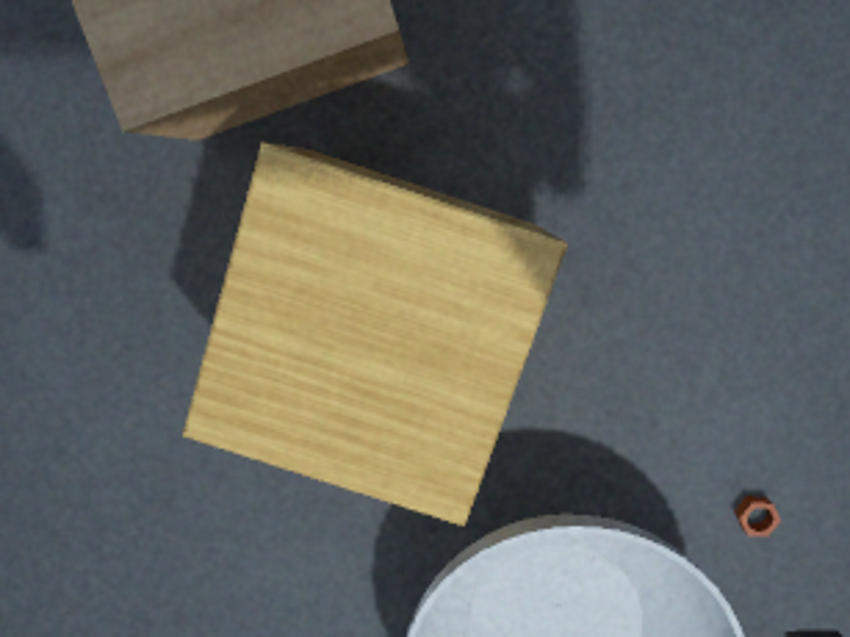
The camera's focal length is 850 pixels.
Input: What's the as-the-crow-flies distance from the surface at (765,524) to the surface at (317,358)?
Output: 0.142 meters.
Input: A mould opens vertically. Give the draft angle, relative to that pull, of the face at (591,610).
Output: 90°.
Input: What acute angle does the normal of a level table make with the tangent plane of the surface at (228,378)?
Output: 90°.
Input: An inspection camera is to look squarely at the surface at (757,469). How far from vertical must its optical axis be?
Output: 0°.
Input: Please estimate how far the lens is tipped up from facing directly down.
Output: 10°.
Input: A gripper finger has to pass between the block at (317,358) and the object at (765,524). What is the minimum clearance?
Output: 0.080 meters.
